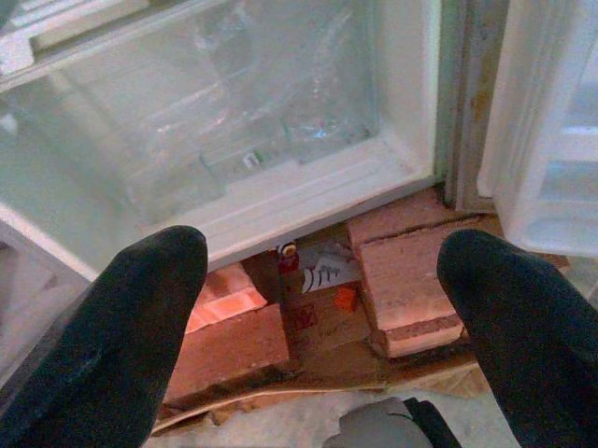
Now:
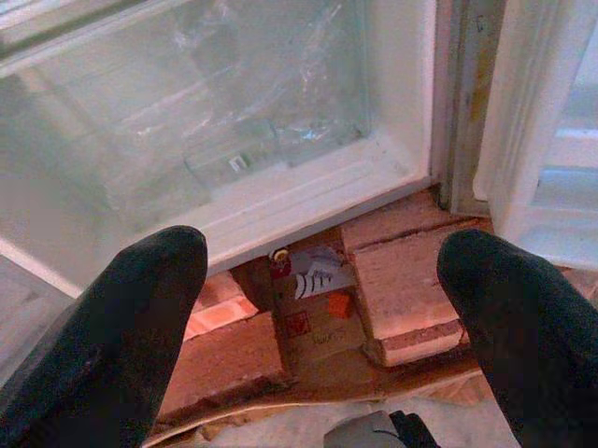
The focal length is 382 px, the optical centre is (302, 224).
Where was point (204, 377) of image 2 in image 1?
[214, 364]
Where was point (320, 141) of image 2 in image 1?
[330, 140]
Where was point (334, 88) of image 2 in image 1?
[344, 89]
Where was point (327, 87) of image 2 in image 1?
[337, 88]
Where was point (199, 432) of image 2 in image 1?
[208, 417]
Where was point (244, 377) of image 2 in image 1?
[252, 365]
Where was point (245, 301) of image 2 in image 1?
[254, 292]
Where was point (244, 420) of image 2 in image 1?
[251, 407]
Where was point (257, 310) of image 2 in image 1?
[266, 302]
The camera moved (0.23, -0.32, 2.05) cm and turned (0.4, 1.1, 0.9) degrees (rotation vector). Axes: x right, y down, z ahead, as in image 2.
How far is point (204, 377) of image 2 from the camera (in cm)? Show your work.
Match in image 1: (214, 364)
Lens distortion: small
Corrected for the turn = (214, 364) rotated by (-0.4, -1.1, -0.9) degrees = (208, 369)
Disparity in y = 369 - 377 = -8 px, too small to triangulate
Estimated depth ≈ 52.4 cm
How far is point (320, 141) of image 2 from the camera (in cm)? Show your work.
Match in image 1: (330, 140)
Lens distortion: small
Corrected for the turn = (330, 140) rotated by (-0.4, -1.1, -0.9) degrees = (321, 143)
Disparity in y = 143 - 141 = 2 px, too small to triangulate
Estimated depth ≈ 46.6 cm
